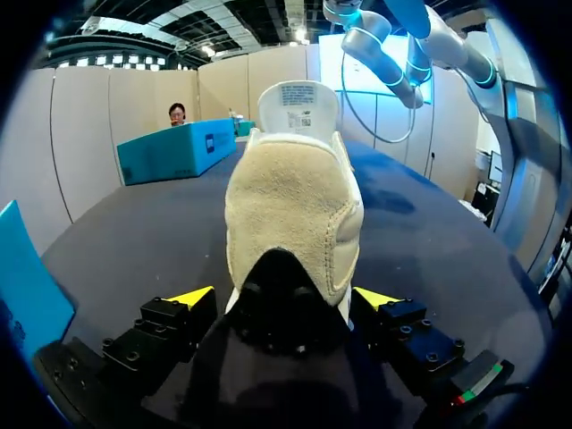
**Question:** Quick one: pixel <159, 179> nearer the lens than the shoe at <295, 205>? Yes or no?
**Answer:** no

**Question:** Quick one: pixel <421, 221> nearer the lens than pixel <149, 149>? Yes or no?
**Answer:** yes

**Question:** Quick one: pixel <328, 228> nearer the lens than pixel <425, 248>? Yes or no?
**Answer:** yes

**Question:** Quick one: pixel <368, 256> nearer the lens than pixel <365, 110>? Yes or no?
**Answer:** yes

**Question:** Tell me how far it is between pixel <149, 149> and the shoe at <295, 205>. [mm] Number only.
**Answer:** 525

